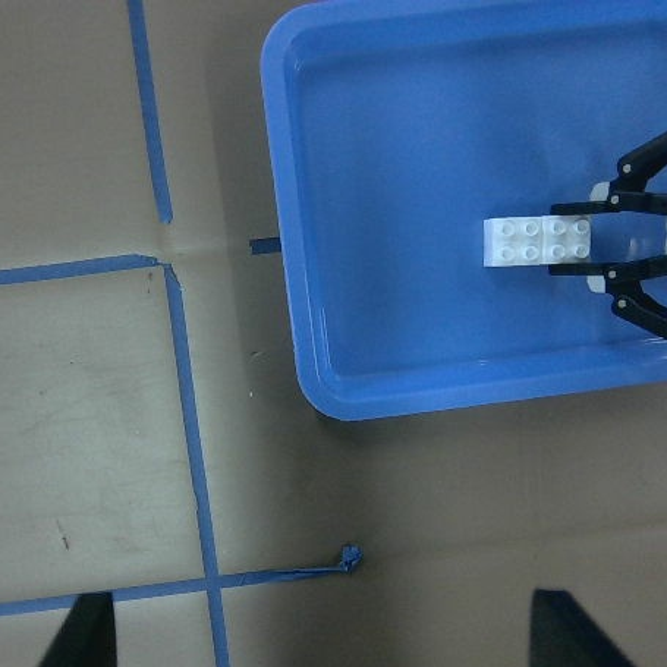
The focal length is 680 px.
In the real world, the longest dimension of one of the blocks is about 2.7 inches.
From the viewpoint of this photo, the blocks are 17.8 inches away.
Measured across, one of the blocks comes to 1.3 inches.
